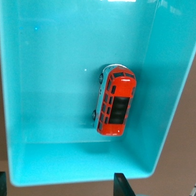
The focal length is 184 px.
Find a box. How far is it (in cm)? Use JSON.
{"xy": [44, 52], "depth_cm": 29.4}
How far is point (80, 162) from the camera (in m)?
0.331
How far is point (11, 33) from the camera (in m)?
0.235
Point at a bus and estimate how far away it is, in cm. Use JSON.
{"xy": [116, 100], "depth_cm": 30.0}
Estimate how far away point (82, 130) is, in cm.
37.0
